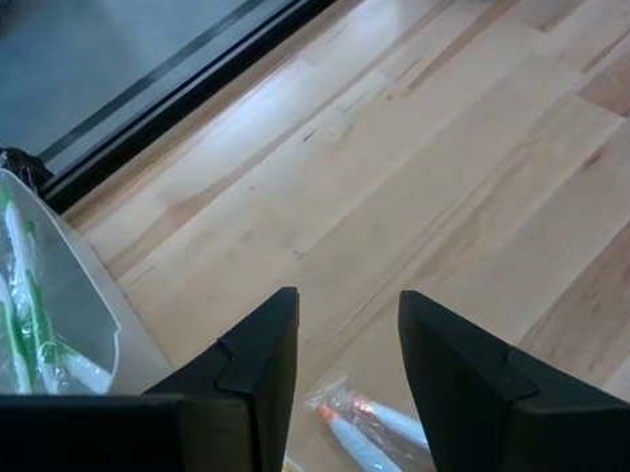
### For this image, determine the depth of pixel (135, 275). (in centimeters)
31.7cm from the camera.

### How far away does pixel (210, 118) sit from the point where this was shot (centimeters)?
Estimated at 38.0cm.

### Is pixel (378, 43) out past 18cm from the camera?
Yes.

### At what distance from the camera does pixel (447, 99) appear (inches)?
Somewhere near 13.5in.

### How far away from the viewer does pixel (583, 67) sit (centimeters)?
It's roughly 33.3cm from the lens.

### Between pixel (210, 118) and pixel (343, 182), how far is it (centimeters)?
Just about 14.3cm.

